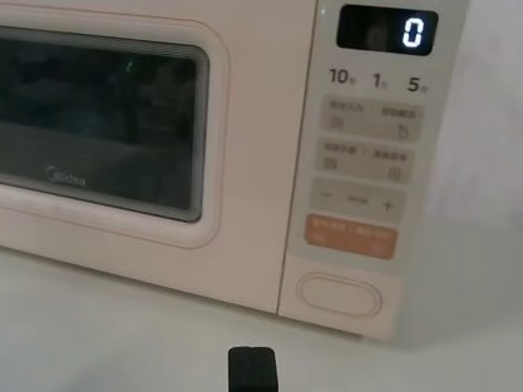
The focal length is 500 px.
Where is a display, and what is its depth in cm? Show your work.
Pixel: (368, 29)
Edges: (339, 24), (434, 34)
Span in pixels = √((434 − 339)² + (34 − 24)²) = 96 px
True span ≈ 5.1 cm
Depth = focal length × true span / span in pixels = 500 × 5.1 / 96 = 26.6 cm
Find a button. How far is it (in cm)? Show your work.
Pixel: (331, 293)
Edges: (297, 286), (381, 304)
Span in pixels = √((381 − 297)² + (304 − 286)²) = 86 px
True span ≈ 5.7 cm
Depth = focal length × true span / span in pixels = 500 × 5.7 / 86 = 33.1 cm
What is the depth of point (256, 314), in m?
0.379
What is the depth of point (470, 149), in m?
0.614
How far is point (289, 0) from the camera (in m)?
0.282
